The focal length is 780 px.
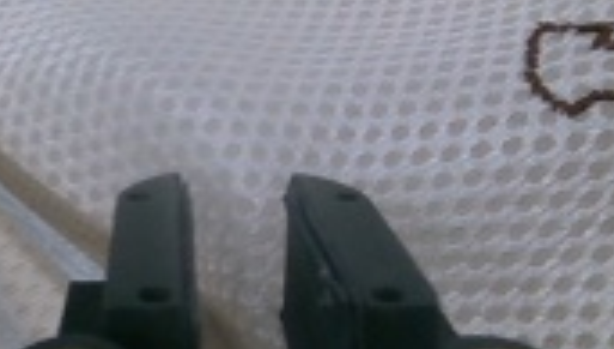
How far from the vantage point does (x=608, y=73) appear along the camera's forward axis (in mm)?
125

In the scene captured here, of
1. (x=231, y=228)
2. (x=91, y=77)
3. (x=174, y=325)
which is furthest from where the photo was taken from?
(x=91, y=77)

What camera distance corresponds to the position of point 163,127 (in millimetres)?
111

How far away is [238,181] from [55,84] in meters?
0.040

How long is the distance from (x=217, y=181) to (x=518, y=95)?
50 millimetres

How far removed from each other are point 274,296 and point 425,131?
0.031m

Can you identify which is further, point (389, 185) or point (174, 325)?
point (389, 185)

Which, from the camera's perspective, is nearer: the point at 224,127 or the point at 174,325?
the point at 174,325

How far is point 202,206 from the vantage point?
0.101 metres

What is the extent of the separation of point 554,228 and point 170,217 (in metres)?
0.058

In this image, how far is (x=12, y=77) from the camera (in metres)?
0.126

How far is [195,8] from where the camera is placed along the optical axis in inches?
5.48

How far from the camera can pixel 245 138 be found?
10.7 centimetres

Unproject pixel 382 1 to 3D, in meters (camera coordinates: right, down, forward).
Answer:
(0.012, -0.030, 0.139)

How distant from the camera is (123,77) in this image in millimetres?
120

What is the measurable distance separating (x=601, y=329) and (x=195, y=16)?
0.261 ft

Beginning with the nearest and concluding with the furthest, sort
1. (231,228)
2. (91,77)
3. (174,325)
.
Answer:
(174,325)
(231,228)
(91,77)

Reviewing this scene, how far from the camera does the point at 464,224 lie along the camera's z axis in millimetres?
112

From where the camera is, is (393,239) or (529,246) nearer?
(393,239)

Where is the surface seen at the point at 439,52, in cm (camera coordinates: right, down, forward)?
(2.1, -2.0, 13.4)

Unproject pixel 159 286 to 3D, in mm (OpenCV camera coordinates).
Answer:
(-15, 11, 76)

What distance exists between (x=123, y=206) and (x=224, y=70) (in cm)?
3.8

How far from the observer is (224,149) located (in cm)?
10.6
